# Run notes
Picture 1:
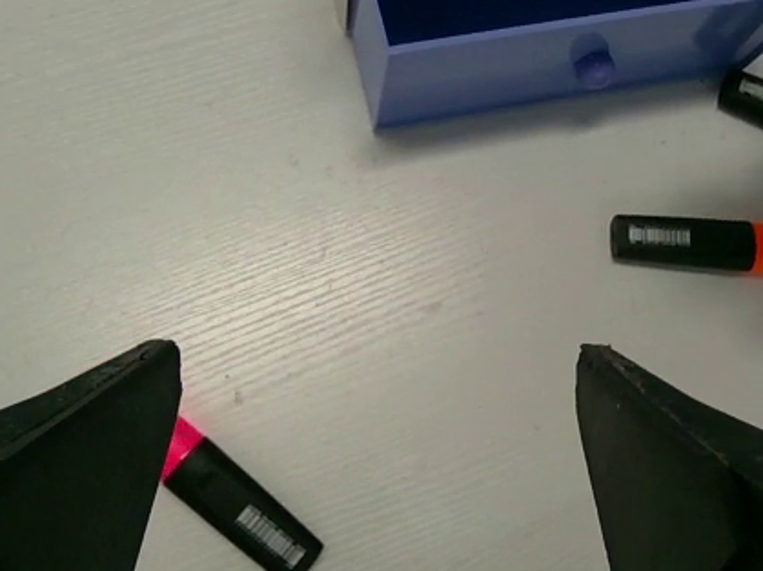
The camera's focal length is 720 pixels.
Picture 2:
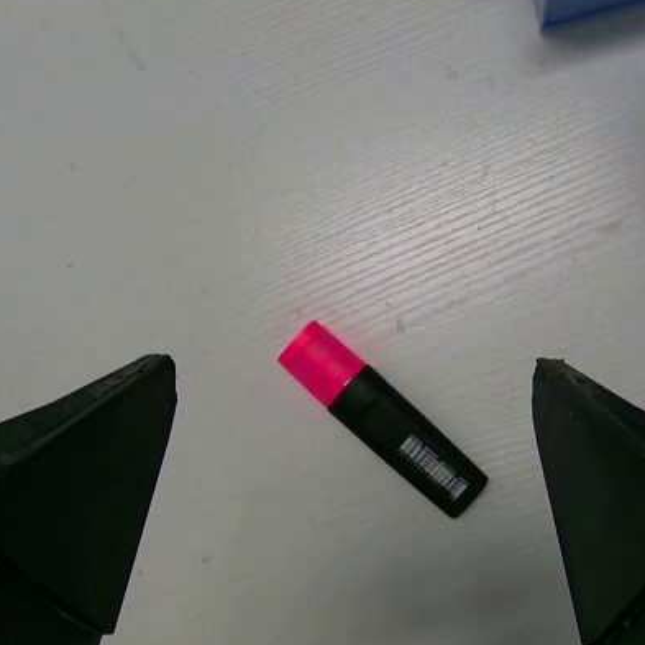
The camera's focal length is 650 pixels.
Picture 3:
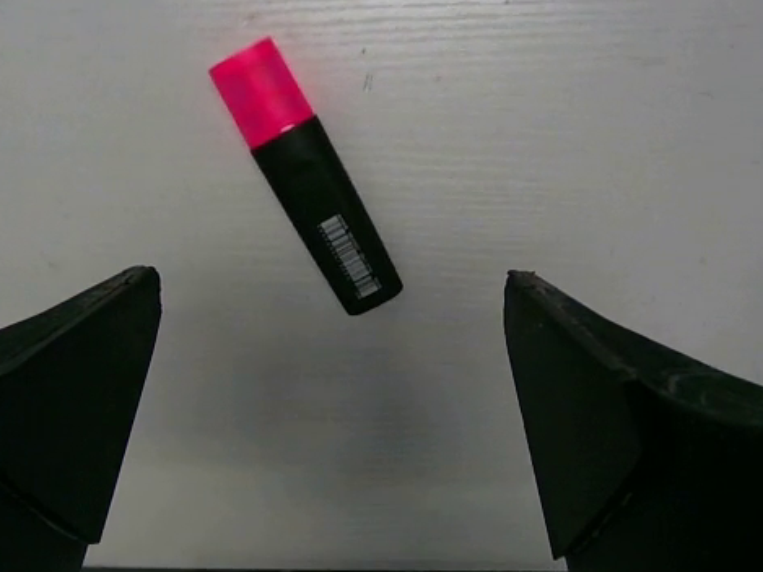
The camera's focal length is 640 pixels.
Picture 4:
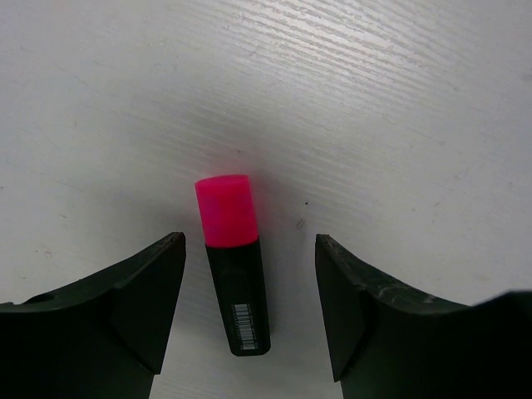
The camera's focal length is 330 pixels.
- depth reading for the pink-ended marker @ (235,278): 16.5 cm
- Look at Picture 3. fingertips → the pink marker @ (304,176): 8.3 cm
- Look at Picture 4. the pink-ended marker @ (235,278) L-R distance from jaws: Left by 0.7 cm
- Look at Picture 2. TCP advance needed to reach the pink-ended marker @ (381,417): 5.5 cm
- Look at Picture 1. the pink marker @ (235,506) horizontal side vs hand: Left
